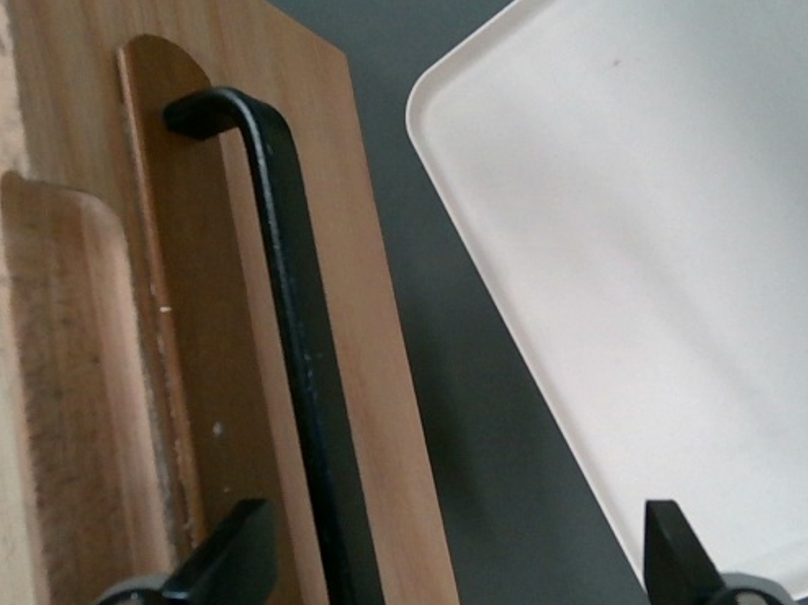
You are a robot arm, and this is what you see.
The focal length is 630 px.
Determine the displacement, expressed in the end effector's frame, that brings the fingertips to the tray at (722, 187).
Right by 14.1 cm, up by 8.8 cm and forward by 22.1 cm
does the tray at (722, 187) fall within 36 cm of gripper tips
Yes
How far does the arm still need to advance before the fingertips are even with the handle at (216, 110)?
1.5 cm
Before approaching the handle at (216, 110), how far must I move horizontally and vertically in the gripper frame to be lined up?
Left by 5.9 cm and up by 9.9 cm
